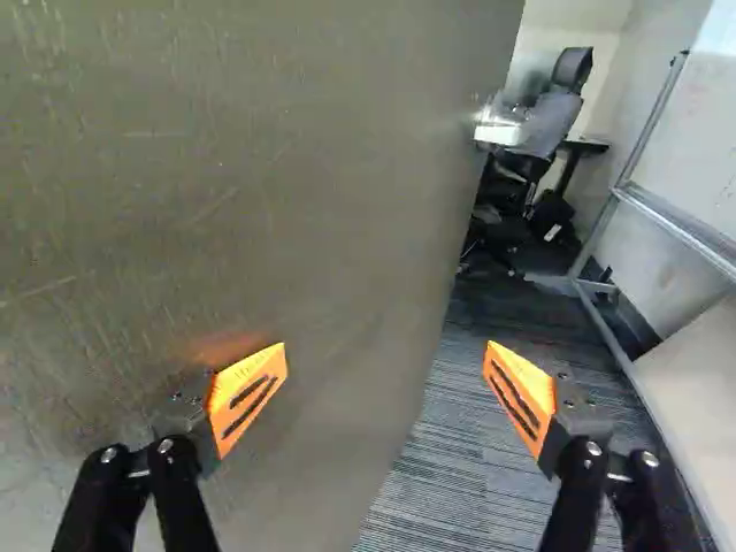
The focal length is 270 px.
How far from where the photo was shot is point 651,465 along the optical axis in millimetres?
95

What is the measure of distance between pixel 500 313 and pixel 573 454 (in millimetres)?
1590

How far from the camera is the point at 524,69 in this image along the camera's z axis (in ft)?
6.92

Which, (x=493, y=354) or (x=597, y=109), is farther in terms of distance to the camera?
(x=597, y=109)

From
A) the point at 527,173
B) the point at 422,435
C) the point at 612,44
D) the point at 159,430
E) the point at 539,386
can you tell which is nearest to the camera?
the point at 159,430

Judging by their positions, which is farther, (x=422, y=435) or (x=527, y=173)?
(x=527, y=173)

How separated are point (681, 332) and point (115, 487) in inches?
63.43

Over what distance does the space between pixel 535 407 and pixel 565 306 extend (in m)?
1.83

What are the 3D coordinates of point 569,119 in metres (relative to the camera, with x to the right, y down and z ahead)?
(1.018, -0.897, 1.432)

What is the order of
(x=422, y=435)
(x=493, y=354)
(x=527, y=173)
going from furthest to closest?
(x=527, y=173), (x=422, y=435), (x=493, y=354)

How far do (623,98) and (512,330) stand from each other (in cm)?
193.2

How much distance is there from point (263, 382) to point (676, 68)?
185.6cm

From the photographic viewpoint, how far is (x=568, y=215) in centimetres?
221.4

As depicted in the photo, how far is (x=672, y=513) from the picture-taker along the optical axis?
8.0 centimetres

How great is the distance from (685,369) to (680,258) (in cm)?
61.4

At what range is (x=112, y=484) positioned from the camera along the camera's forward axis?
91mm

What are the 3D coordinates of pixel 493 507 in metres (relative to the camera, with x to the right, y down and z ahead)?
(0.358, 0.679, 0.835)

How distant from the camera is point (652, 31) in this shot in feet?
5.37

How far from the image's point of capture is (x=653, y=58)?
1615 mm

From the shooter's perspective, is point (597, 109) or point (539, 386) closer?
point (539, 386)

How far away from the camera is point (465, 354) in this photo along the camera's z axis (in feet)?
4.29

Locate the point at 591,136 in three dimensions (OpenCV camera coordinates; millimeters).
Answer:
(1771, -1258, 2234)

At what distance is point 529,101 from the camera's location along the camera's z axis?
2214mm
